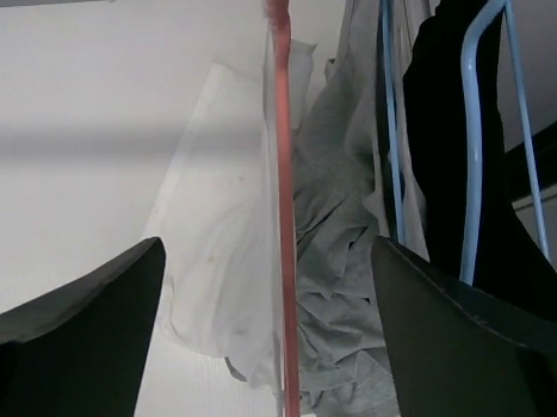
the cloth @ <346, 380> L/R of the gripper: Right.
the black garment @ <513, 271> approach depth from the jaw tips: 35 mm.
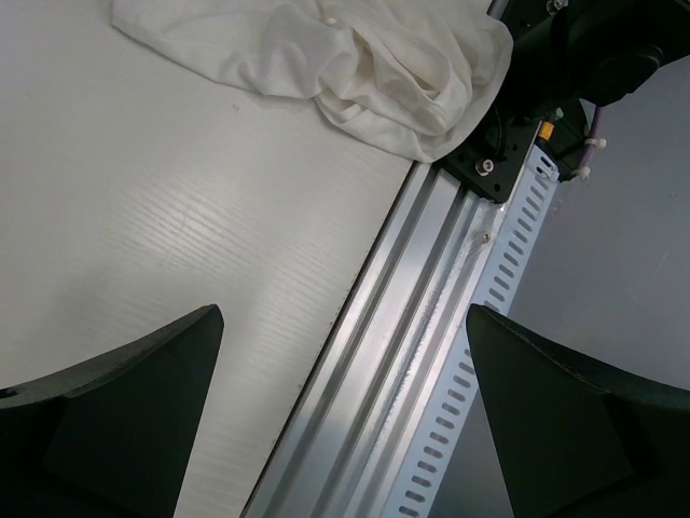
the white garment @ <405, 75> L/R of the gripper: Right.
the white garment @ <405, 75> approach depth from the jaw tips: 186 mm.
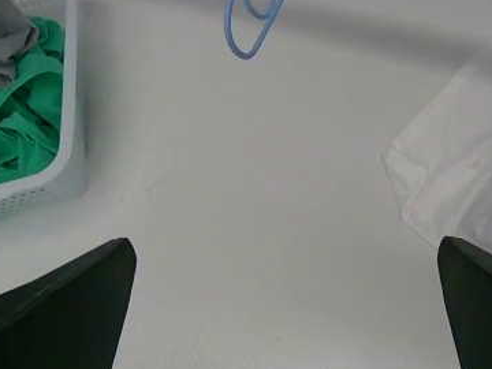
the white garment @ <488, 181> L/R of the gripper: Right.
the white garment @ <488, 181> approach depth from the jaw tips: 271 mm.
